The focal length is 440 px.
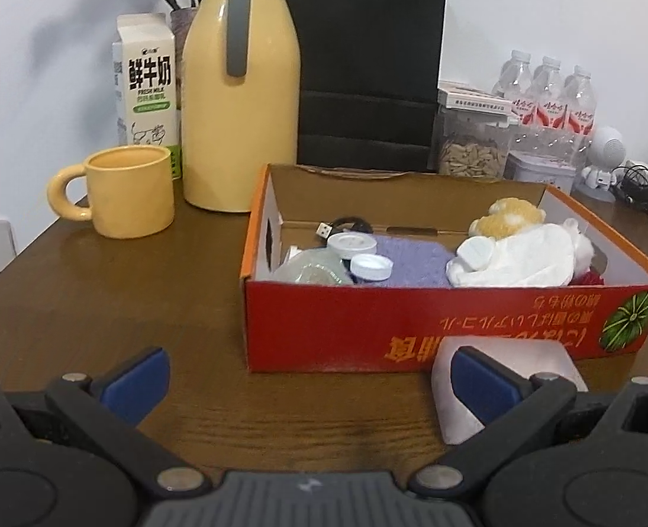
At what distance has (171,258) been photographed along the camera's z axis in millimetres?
396

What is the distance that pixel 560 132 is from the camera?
2.112 feet

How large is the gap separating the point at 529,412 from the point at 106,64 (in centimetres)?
78.5

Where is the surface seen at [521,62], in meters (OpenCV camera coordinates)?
(0.323, -0.321, 0.613)

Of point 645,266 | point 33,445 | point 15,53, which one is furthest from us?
point 15,53

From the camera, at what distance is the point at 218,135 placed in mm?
449

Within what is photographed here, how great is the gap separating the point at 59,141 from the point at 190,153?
42.0 centimetres

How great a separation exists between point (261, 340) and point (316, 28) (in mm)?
454

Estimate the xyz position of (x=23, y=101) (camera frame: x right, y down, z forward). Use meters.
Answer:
(-0.570, -0.302, 0.657)

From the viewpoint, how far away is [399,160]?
0.606 metres

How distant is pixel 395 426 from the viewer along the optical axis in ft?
0.798

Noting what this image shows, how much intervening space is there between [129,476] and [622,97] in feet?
3.013

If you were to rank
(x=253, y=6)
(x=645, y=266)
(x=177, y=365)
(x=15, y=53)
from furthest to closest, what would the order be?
(x=15, y=53) > (x=253, y=6) > (x=645, y=266) > (x=177, y=365)

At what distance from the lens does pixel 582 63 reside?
2.080 feet

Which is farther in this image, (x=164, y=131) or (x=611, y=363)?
(x=164, y=131)

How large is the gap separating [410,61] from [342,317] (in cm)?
43.1

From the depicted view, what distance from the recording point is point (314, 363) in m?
0.272

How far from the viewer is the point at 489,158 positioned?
59.1 centimetres

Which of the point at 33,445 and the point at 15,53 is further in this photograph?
the point at 15,53

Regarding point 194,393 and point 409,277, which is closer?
point 194,393

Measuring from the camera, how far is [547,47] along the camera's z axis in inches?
24.67

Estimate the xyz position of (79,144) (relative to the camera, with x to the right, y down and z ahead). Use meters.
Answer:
(-0.448, -0.215, 0.700)

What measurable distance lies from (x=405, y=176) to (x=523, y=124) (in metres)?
0.336
